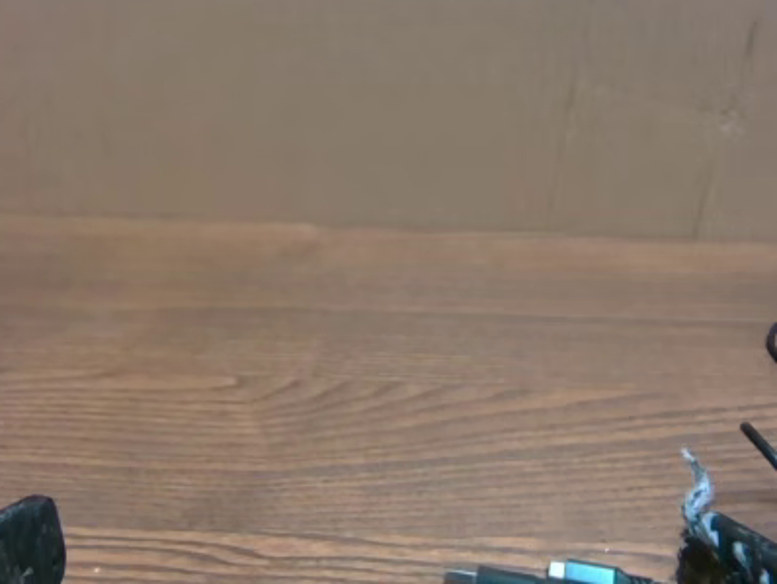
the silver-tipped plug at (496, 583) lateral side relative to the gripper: Right
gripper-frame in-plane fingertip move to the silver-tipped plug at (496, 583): 51 mm to the right, 154 mm down
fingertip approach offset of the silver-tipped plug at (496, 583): 123 mm
